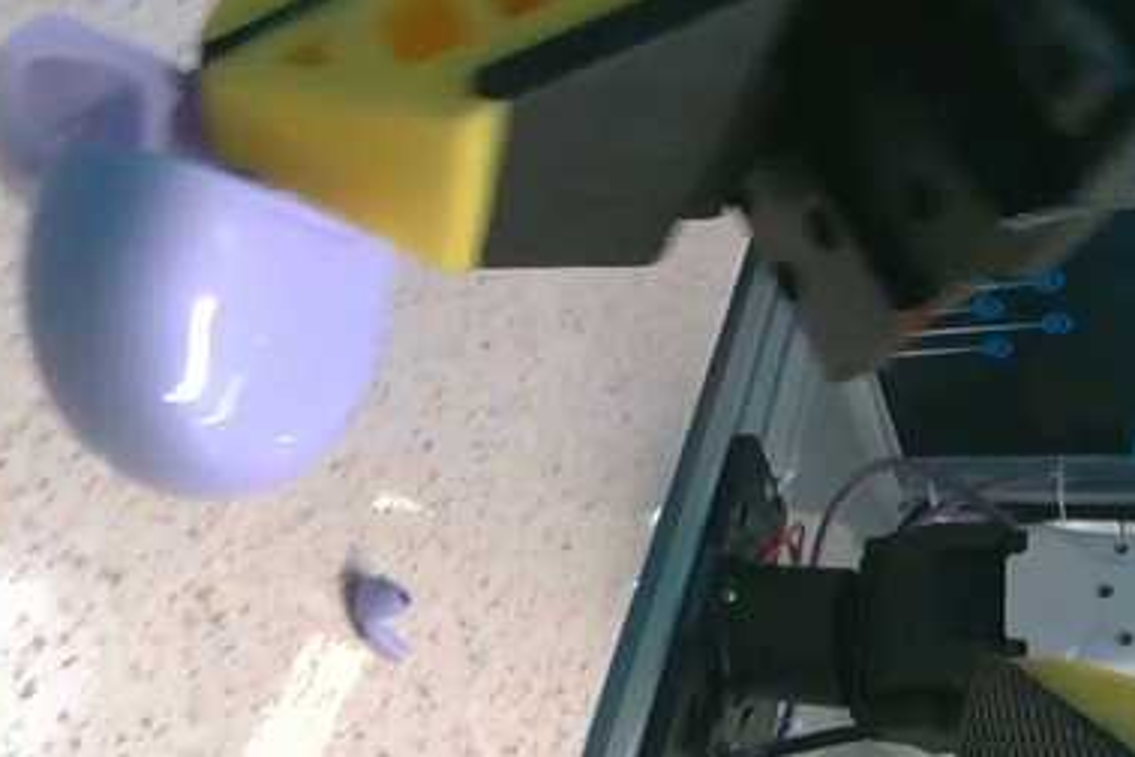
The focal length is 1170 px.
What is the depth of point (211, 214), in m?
0.111
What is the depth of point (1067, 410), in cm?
79.6
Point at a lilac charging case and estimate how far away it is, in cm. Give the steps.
Position in the image: (205, 313)
Edge pixels: (49, 383), (230, 171)
Span in the image = √((230 - 49)² + (383 - 171)²) = 279 px
Actual span ≈ 2.6 cm
Depth = focal length · actual span / span in the image = 1170 · 2.6 / 279 = 10.9 cm
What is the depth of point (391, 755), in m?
0.354
